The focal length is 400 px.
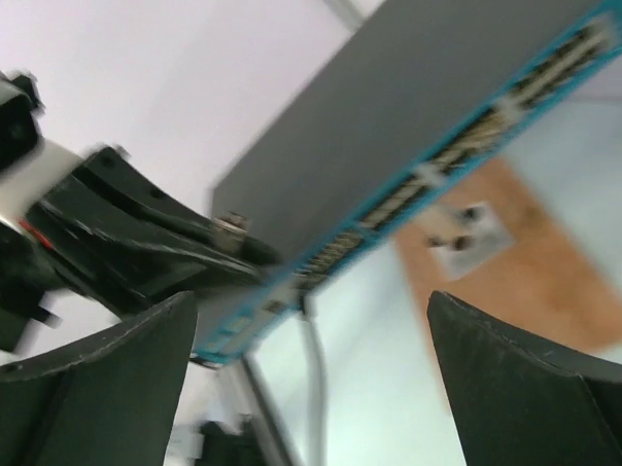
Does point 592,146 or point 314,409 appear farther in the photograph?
point 314,409

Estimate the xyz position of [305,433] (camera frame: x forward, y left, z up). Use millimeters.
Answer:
(631, 9, -320)

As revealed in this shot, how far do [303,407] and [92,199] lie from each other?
539 millimetres

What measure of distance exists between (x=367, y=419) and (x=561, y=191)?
0.41 metres

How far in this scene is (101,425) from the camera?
8.6 cm

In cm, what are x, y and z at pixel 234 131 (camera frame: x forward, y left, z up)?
(79.6, 15.1, 20.0)

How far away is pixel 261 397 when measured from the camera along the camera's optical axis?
2.364 feet

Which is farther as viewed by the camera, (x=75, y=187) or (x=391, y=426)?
(x=391, y=426)

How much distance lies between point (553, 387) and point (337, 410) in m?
0.59

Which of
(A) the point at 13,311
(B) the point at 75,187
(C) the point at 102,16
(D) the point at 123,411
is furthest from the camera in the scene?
(C) the point at 102,16

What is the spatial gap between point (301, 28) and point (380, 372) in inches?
24.88

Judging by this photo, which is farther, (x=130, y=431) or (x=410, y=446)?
(x=410, y=446)

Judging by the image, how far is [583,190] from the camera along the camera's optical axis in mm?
506

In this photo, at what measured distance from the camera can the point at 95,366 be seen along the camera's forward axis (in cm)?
8.3

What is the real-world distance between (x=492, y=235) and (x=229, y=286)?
0.44 metres

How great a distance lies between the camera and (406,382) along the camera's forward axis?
551 mm

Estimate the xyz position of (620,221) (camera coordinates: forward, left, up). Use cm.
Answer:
(45.6, -35.7, 1.3)

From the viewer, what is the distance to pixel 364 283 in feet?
2.34

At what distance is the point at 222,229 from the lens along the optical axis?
245 mm

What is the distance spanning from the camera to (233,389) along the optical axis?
2.542 feet

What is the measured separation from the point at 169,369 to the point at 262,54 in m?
0.74

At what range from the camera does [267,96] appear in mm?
793

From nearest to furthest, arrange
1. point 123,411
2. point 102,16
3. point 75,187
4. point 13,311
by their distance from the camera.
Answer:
point 123,411, point 75,187, point 13,311, point 102,16
